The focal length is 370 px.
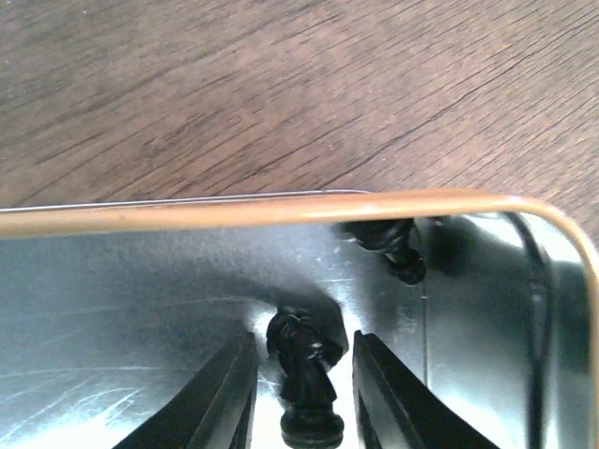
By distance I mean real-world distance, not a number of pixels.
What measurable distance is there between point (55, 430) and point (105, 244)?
1.94 inches

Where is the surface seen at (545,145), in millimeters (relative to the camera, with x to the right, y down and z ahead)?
(81, -26, 119)

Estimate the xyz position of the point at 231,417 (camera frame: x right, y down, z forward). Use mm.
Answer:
(-13, 38, 72)

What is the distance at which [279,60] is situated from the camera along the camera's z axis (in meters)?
0.098

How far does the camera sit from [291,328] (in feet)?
0.316

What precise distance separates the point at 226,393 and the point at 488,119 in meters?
0.107

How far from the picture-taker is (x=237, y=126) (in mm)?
96

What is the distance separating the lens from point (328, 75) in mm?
101

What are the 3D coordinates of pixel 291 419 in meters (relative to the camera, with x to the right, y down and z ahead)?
(-0.002, 0.047, 0.088)

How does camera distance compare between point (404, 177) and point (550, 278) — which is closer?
point (550, 278)

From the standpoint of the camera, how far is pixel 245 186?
0.098 meters

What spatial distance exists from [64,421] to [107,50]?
0.308 ft

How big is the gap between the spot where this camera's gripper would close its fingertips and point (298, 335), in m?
0.006

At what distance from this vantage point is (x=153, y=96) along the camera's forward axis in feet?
0.299

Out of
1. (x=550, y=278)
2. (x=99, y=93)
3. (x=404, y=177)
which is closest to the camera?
(x=550, y=278)

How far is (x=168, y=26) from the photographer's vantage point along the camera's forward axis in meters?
0.091

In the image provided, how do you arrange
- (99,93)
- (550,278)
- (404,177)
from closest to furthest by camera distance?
(550,278), (99,93), (404,177)

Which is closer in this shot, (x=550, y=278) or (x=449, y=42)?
(x=550, y=278)

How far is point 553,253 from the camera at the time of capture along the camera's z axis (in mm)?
60

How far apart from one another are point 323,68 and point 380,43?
1.9cm

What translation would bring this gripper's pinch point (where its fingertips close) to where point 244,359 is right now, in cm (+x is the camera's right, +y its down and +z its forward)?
(-1.4, -0.3, -1.1)

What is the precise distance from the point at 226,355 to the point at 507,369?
0.204 feet

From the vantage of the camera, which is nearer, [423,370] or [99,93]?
[99,93]

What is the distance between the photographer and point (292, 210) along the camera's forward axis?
0.144ft

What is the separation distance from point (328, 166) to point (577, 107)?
8.9cm

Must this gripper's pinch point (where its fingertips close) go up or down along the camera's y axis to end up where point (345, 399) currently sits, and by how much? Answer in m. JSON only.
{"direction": "down", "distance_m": 0.018}

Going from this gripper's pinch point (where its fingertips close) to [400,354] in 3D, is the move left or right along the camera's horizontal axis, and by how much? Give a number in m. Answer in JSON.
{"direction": "right", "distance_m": 0.030}
